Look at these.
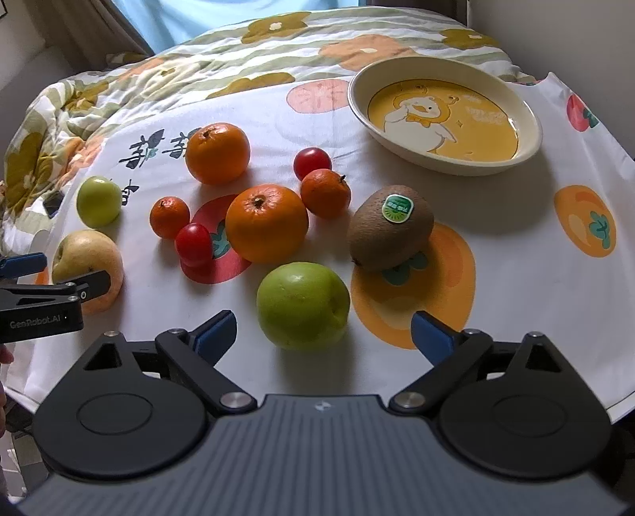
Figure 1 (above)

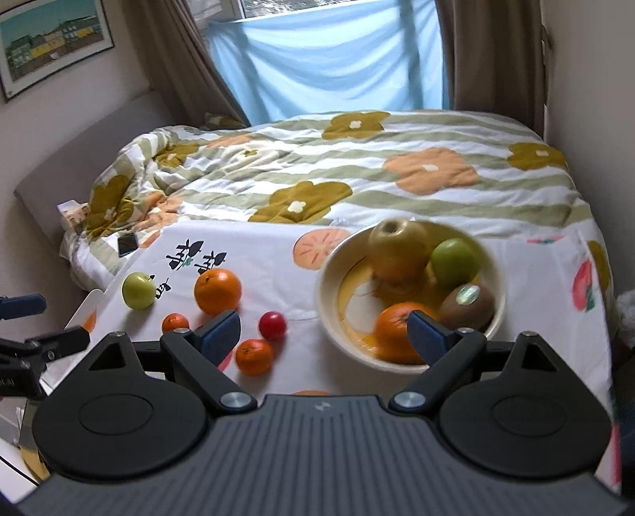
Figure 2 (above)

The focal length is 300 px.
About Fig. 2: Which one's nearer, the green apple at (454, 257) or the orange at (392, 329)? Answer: The orange.
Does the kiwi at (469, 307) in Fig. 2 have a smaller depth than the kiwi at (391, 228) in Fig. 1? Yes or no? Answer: No.
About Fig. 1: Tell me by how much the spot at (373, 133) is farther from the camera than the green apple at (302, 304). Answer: 3.3 inches.
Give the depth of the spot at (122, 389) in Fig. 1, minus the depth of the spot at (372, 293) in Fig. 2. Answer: -10.7 inches.
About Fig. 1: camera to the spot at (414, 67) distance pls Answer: 11.8 inches.
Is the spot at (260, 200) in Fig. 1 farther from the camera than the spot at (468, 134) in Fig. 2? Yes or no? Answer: No.
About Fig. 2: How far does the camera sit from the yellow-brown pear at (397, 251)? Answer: 11.7 inches.
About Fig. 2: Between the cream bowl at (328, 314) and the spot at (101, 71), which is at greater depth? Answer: The spot at (101, 71).
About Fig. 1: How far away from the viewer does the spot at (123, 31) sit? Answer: 39.9 inches.
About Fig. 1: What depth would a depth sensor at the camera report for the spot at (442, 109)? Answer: 10.9 inches.
